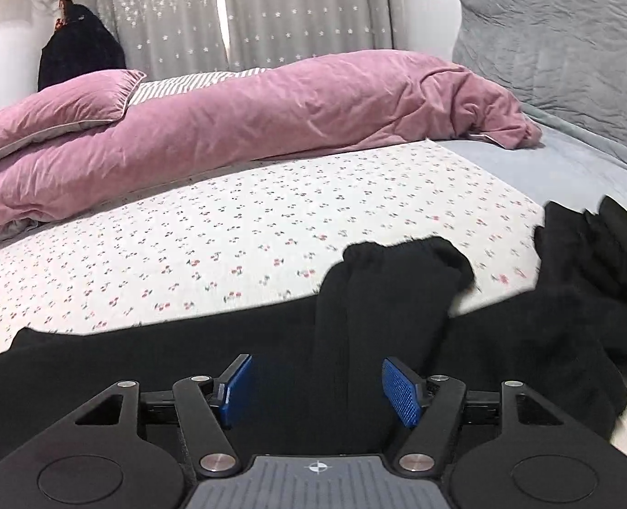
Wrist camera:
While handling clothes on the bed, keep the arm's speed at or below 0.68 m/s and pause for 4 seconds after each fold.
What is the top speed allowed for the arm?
The arm may move at up to 0.68 m/s.

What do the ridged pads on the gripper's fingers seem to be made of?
They look like rubber or a soft plastic.

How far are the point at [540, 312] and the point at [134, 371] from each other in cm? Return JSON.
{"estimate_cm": 30.6}

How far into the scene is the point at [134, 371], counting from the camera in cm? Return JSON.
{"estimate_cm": 22.6}

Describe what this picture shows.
A two-fingered gripper faces a bed with black cloth lying across it, and rolled-up pink bedding and a pink pillow lie further back.

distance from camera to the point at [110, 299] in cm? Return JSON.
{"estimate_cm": 34.3}

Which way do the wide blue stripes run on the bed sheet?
The sheet has no wide blue stripes; it is pale with a small reddish flower print.

